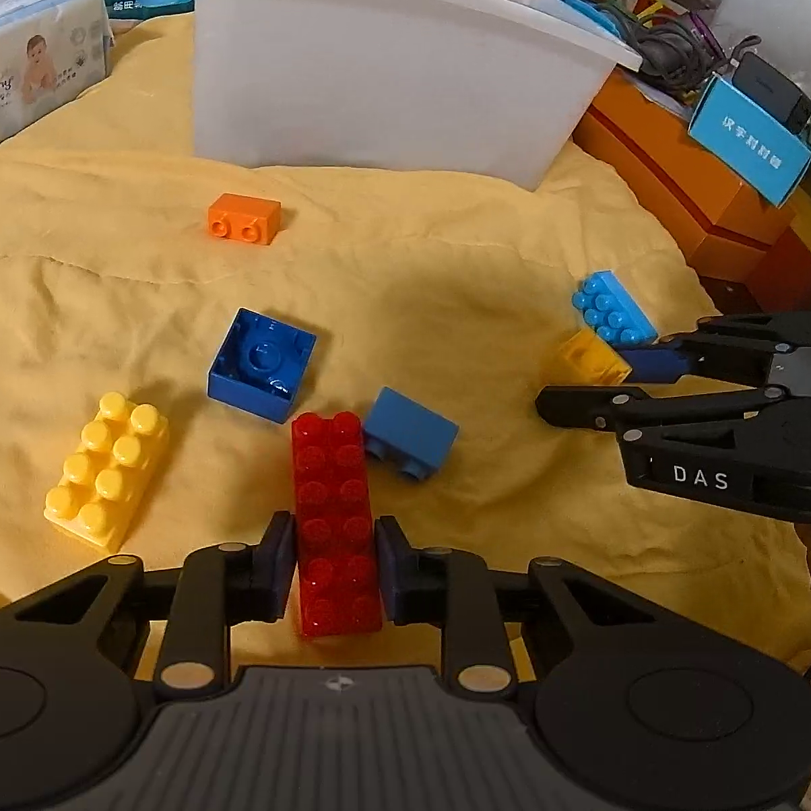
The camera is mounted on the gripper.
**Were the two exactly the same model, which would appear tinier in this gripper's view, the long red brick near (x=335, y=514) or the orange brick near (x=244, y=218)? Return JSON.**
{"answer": "the orange brick"}

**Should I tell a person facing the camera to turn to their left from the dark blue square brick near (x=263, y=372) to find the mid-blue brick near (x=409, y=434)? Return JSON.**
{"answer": "yes"}

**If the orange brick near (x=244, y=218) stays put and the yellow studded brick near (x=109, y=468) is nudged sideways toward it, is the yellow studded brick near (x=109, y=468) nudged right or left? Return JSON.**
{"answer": "right"}

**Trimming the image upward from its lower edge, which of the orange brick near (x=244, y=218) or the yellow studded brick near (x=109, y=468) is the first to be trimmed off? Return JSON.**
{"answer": "the yellow studded brick"}

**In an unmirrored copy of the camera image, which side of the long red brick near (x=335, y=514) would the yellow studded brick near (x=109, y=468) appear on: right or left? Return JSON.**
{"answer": "left"}

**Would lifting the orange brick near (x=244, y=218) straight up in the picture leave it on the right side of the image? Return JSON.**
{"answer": "no"}

